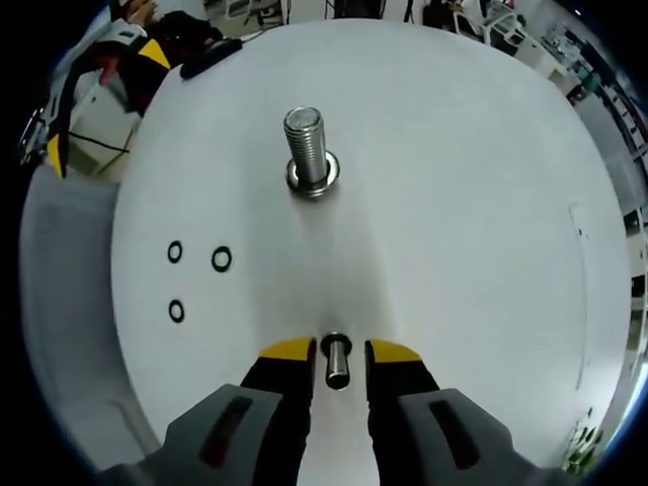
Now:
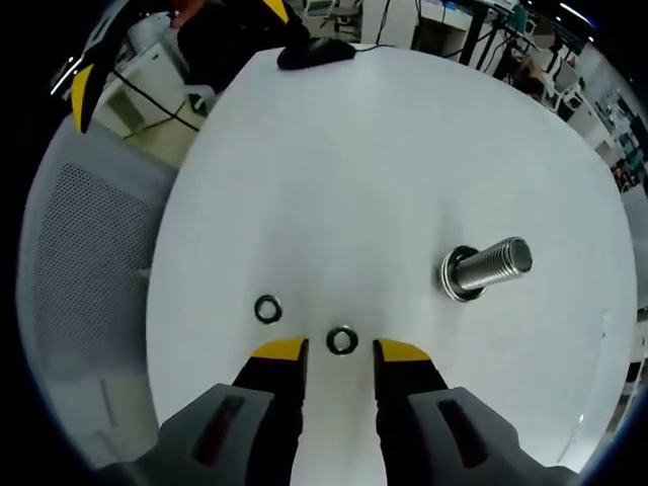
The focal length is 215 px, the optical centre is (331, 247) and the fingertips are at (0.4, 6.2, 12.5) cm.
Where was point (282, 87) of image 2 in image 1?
[188, 95]
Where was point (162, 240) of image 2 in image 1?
[118, 256]
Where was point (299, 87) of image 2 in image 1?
[201, 90]
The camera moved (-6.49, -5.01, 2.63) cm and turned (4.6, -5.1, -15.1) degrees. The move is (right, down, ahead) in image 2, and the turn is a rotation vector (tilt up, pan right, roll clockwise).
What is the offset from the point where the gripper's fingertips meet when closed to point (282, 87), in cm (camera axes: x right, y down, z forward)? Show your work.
Match in image 1: (188, 95)
Lens distortion: too large to triangulate
Estimated depth ~ 19.6 cm
Right of the camera ~ -5.7 cm
Down from the camera ~ -18.7 cm
Offset = (right, down, depth) - fingertips = (-5.7, -18.7, 19.6) - (0.4, 6.2, 12.5) = (-6.1, -24.9, 7.1) cm
Between the fingers? no
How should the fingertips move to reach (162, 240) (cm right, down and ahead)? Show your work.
Match in image 1: (118, 256)
Lens distortion: too large to triangulate
Estimated depth ~ 14.8 cm
Right of the camera ~ -15.1 cm
Down from the camera ~ -0.6 cm
Offset = (right, down, depth) - fingertips = (-15.1, -0.6, 14.8) - (0.4, 6.2, 12.5) = (-15.5, -6.8, 2.3) cm
Between the fingers? no
